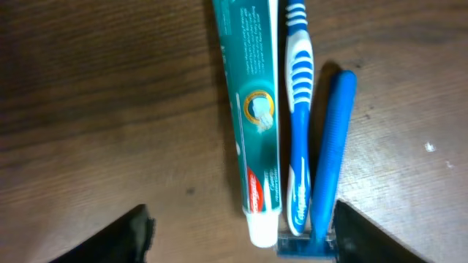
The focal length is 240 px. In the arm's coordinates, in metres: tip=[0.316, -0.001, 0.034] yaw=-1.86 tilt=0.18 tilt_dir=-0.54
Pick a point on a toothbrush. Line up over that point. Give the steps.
Toothbrush: pixel (300, 55)
Spot straight below the gripper: (228, 170)
Gap right in the image ≈ 0.034 m
Gap up in the image ≈ 0.063 m
Image right, in the arm's axes = (cos(yaw), sin(yaw)) = (cos(-1.86), sin(-1.86)) = (-0.285, -0.958)
Image up, in the arm's axes = (-sin(yaw), cos(yaw)) = (0.958, -0.285)
Move = gap right × image right + gap up × image up = 0.034 × (-0.285, -0.958) + 0.063 × (0.958, -0.285) = (0.051, -0.051) m
New position = tip + move = (0.316, -0.001) + (0.051, -0.051) = (0.367, -0.052) m
Length of the move = √(0.051² + (-0.051)²) = 0.072 m
Lined up to begin with (within 0.02 m)? 0.072 ≥ 0.02, so no
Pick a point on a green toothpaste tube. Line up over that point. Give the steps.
Green toothpaste tube: pixel (246, 17)
Spot straight below the gripper: (228, 170)
Gap right in the image ≈ 0.007 m
Gap up in the image ≈ 0.080 m
Image right, in the arm's axes = (cos(yaw), sin(yaw)) = (cos(-1.86), sin(-1.86)) = (-0.285, -0.958)
Image up, in the arm's axes = (-sin(yaw), cos(yaw)) = (0.958, -0.285)
Move = gap right × image right + gap up × image up = 0.007 × (-0.285, -0.958) + 0.080 × (0.958, -0.285) = (0.075, -0.030) m
New position = tip + move = (0.316, -0.001) + (0.075, -0.030) = (0.391, -0.031) m
Length of the move = √(0.075² + (-0.030)²) = 0.081 m
Lined up to begin with (within 0.02 m)? 0.081 ≥ 0.02, so no
